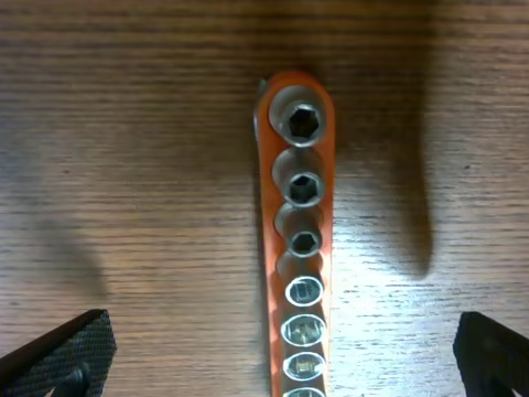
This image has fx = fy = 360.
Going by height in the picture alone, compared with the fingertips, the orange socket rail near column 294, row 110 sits higher.
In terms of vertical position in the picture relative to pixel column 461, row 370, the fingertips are further up.
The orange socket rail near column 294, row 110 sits 5.8 centimeters from the gripper's fingertips.
